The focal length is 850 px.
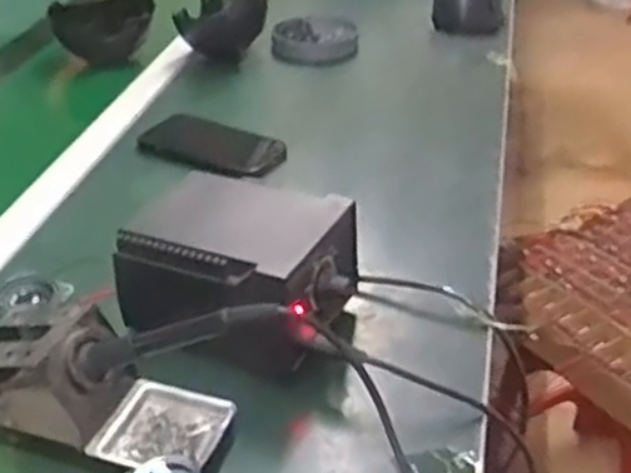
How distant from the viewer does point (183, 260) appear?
0.570 m

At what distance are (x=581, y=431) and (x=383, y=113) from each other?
74.3 centimetres

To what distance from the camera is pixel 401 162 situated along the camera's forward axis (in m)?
1.053

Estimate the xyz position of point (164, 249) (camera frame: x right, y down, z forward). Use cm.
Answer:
(-10.3, 0.9, 57.6)

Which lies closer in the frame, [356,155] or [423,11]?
[356,155]

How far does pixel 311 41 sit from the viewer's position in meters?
1.089

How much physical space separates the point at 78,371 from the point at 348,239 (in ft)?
0.711

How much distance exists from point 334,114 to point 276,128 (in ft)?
0.249

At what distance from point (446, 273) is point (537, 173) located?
153.7 cm

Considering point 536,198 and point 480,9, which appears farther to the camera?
point 536,198

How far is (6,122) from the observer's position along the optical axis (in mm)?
1049

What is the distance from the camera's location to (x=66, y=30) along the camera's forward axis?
103.8 centimetres

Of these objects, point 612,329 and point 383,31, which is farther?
point 383,31

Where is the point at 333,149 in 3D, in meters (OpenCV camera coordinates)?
(0.022, -0.109, 1.074)

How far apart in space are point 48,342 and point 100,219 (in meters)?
0.223

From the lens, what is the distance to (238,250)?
1.893 feet

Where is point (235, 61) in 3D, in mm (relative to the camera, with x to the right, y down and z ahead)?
(-99, -217, 1064)

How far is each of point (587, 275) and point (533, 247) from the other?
9.2cm

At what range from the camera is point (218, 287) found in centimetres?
56.1

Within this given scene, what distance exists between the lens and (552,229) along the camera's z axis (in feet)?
3.932

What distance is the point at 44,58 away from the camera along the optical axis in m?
1.137

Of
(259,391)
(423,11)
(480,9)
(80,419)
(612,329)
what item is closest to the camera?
(80,419)

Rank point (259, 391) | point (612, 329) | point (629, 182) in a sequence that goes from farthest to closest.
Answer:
1. point (629, 182)
2. point (612, 329)
3. point (259, 391)
